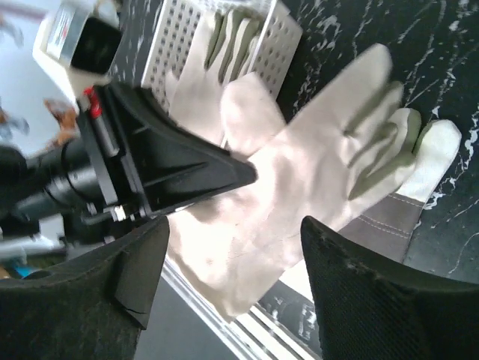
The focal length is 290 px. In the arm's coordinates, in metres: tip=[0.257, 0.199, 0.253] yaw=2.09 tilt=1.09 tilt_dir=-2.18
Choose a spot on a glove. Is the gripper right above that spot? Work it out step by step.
Glove: at (235, 241)
Spot straight below the gripper: (336, 214)
Offset right in the picture ~ -0.046 m
Offset up in the picture ~ -0.020 m
Picture right, in the arm's axes = (cos(yaw), sin(yaw)) = (cos(2.09), sin(2.09)) = (-0.496, 0.868)
Picture up, in the arm's axes = (-sin(yaw), cos(yaw)) = (-0.868, -0.496)
Move = offset right * picture right + offset up * picture up = -0.046 * (-0.496, 0.868) + (-0.020) * (-0.868, -0.496) = (0.040, -0.030) m
Target = tip + move = (0.257, 0.199) + (0.040, -0.030) = (0.297, 0.169) m
Length of the move = sqrt(0.040**2 + (-0.030)**2) = 0.050 m
Lined up (within 0.02 m)? 0.050 >= 0.02, so no
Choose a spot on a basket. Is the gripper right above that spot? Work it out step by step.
Basket: at (280, 35)
Spot straight below the gripper: (336, 214)
Offset right in the picture ~ -0.081 m
Offset up in the picture ~ 0.207 m
Picture right, in the arm's axes = (cos(yaw), sin(yaw)) = (cos(2.09), sin(2.09)) = (-0.496, 0.868)
Picture up, in the arm's axes = (-sin(yaw), cos(yaw)) = (-0.868, -0.496)
Move = offset right * picture right + offset up * picture up = -0.081 * (-0.496, 0.868) + 0.207 * (-0.868, -0.496) = (-0.140, -0.173) m
Target = tip + move = (0.257, 0.199) + (-0.140, -0.173) = (0.117, 0.026) m
Length of the move = sqrt((-0.140)**2 + (-0.173)**2) = 0.223 m
Lined up (within 0.02 m)? 0.223 >= 0.02, so no
